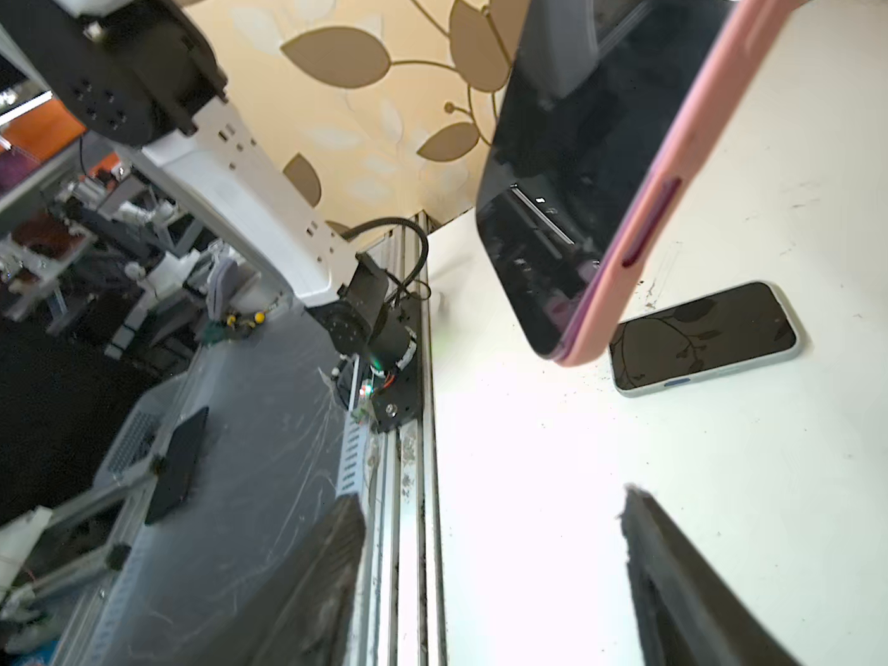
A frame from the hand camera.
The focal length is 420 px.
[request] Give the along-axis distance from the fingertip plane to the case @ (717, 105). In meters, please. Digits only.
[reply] 0.022
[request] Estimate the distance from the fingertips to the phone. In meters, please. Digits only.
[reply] 0.333
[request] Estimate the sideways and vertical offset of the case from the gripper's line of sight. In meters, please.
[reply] right by 0.042 and up by 0.079
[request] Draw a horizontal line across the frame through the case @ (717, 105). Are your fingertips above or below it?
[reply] below
